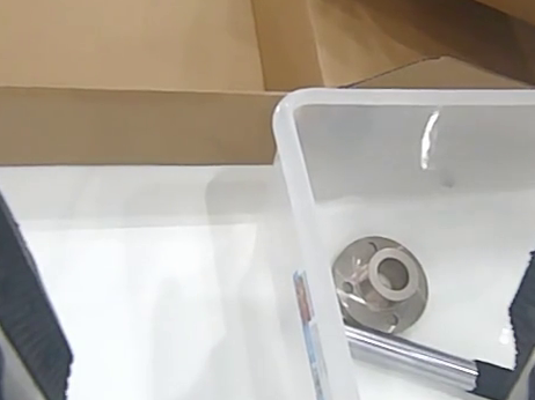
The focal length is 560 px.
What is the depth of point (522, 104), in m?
0.29
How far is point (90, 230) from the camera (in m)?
0.31
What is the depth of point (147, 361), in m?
0.28
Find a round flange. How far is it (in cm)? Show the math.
Position in the image: (378, 279)
Edges: (366, 236), (395, 332)
Span in the image = √((395 − 366)² + (332 − 236)²) = 100 px
Physical span ≈ 5.6 cm
Distance from the camera = focal length × physical span ÷ span in the image = 560 × 5.6 ÷ 100 = 31.4 cm
